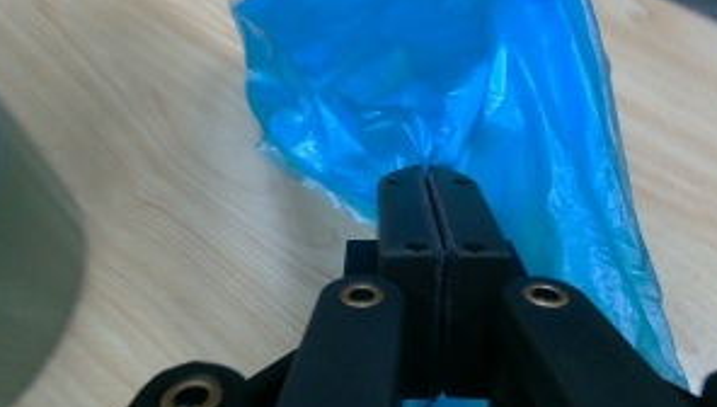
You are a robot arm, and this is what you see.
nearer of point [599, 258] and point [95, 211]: Point [599, 258]
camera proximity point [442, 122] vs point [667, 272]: Point [442, 122]
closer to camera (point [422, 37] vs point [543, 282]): Point [543, 282]
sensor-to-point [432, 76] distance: 14.9 cm
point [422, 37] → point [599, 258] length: 8.0 cm
